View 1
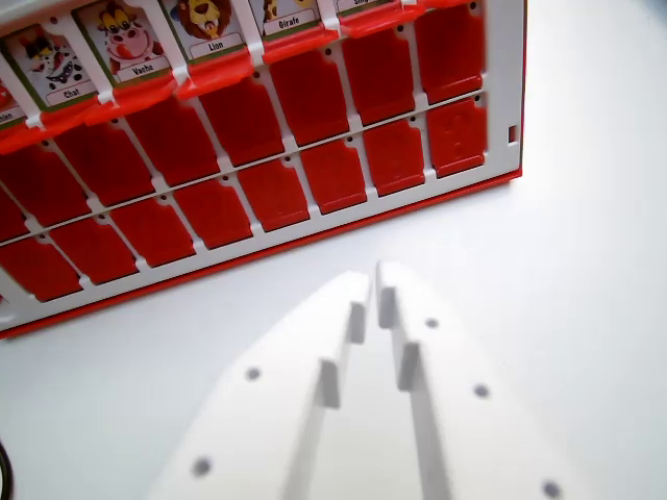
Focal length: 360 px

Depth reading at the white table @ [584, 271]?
~187 mm

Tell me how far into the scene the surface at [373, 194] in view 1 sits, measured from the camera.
~188 mm

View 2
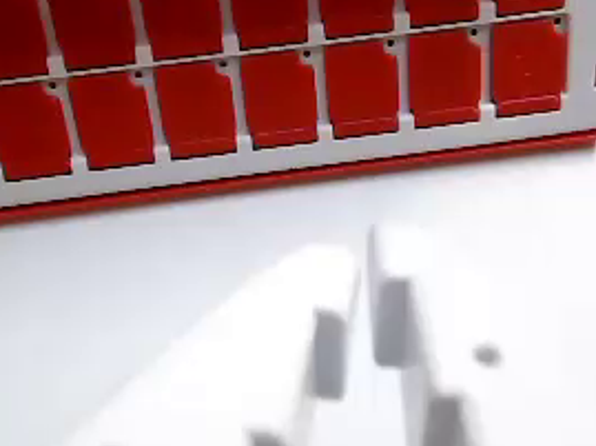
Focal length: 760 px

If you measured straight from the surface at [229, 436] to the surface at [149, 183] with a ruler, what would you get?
~235 mm

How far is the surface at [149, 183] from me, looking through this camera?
~294 mm

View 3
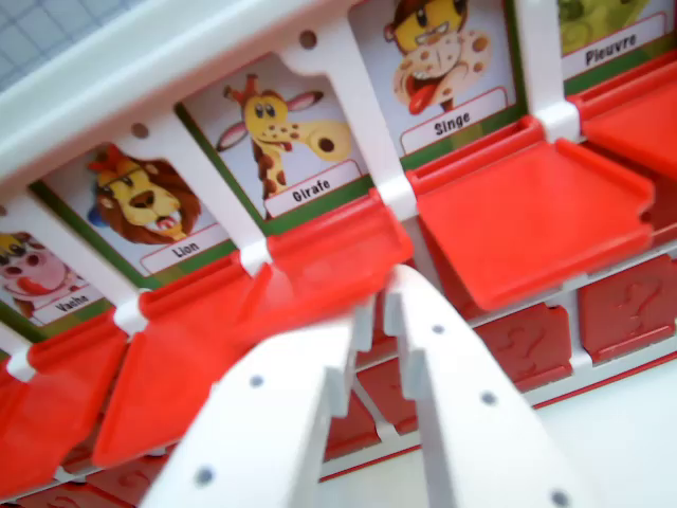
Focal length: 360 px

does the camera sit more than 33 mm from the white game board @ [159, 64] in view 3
yes

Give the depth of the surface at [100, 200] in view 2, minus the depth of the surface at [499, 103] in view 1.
126 mm

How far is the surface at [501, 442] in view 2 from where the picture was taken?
~65 mm

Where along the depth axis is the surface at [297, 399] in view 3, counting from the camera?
~45 mm

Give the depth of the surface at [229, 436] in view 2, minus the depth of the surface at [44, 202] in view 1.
-97 mm

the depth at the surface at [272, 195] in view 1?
~180 mm

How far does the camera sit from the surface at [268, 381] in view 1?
~61 mm

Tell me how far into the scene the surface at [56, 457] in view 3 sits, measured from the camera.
~59 mm

